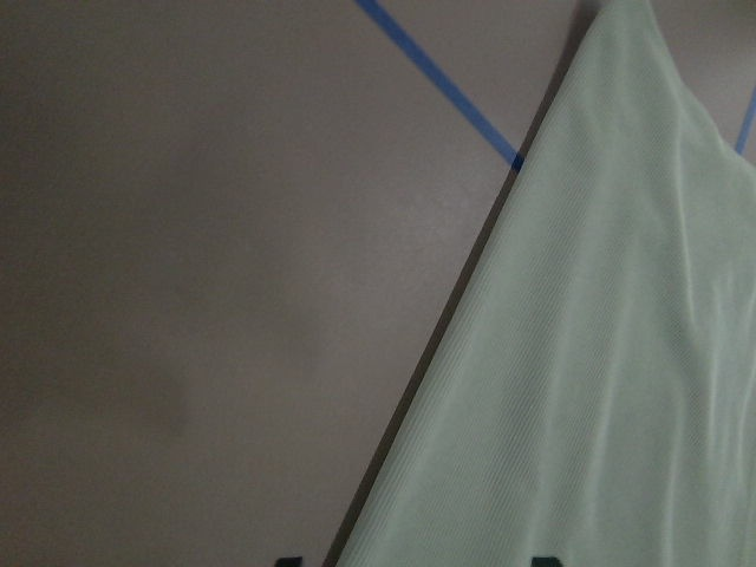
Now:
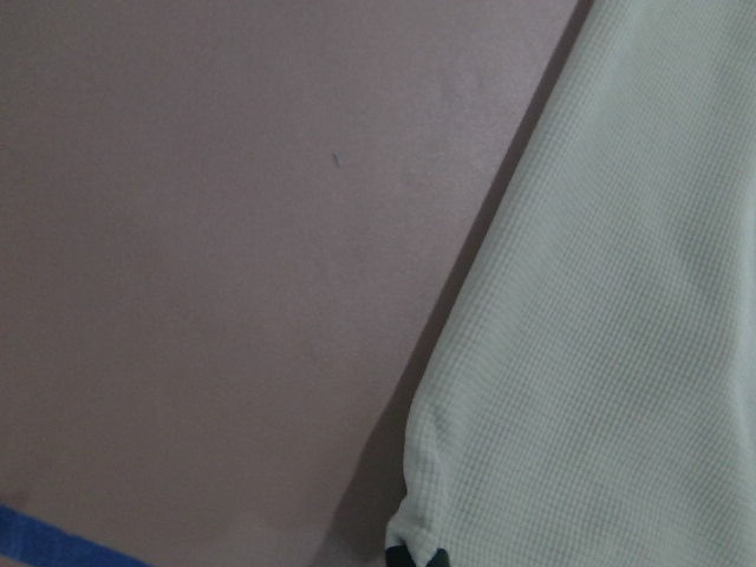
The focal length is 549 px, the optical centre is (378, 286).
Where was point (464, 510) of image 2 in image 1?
out of view
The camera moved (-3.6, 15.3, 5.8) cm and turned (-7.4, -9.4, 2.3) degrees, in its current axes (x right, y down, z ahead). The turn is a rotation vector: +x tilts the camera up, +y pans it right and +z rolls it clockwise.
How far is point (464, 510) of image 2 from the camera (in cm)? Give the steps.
Match in image 1: out of view, so can't triangulate
Depth ≈ 16.7 cm
